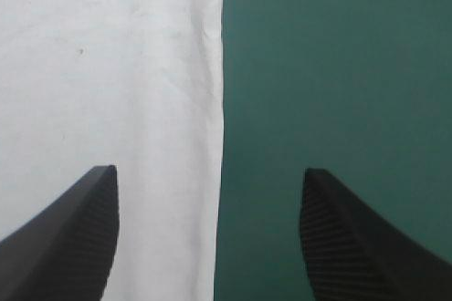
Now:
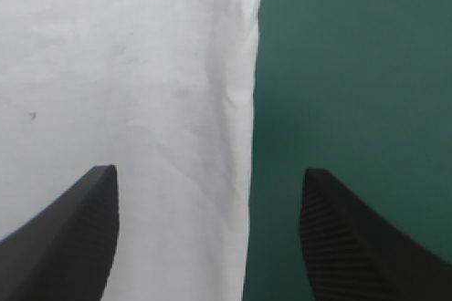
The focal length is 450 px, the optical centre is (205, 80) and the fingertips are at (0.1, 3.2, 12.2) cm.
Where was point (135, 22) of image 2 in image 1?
out of view
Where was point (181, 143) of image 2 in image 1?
[176, 67]
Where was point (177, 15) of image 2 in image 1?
out of view
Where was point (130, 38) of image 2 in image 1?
[142, 1]
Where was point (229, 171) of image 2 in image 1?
[208, 83]
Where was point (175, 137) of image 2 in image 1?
[173, 63]
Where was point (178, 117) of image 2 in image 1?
[174, 50]
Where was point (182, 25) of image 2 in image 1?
out of view
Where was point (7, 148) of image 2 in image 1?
[65, 72]
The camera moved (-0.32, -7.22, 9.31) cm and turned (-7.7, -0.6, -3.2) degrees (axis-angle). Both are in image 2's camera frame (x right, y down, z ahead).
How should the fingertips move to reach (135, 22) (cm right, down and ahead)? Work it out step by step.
In image 1: out of view, so can't triangulate
Depth ≈ 17.7 cm
Right of the camera = (x - centre x) × depth / focal length = (135 - 205) × 17.7 / 450 = -2.8 cm
Down from the camera = (y - centre y) × depth / focal length = (22 - 80) × 17.7 / 450 = -2.3 cm
Offset = (right, down, depth) - fingertips = (-2.8, -2.3, 17.7) - (0.1, 3.2, 12.2) = (-2.9, -5.5, 5.5) cm
Between the fingers? no
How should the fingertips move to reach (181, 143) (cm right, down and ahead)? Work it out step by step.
In image 1: (176, 67)
Lens distortion: small
With the camera's turn undone = (176, 67) rotated by (7.7, 0.6, 3.2) degrees = (183, 4)
Shift in y = 4 - 143 = -139 px
Pixels from centre = 4 - 80 = -76 px
Depth = (focal length × move down - pixels from centre × move ahead) / shift = (450 × (-7.22) - (-76) × 9.31) / (-139) = (-3249 - (-707.56)) / (-139) = -2541.44 / (-139) = 18.3 cm
Right of the camera = (x - centre x) × depth / focal length = (181 - 205) × 18.3 / 450 = -1.0 cm
Down from the camera = (y - centre y) × depth / focal length = (143 - 80) × 18.3 / 450 = 2.6 cm
Offset = (right, down, depth) - fingertips = (-1.0, 2.6, 18.3) - (0.1, 3.2, 12.2) = (-1.1, -0.6, 6.1) cm
Between the fingers? no
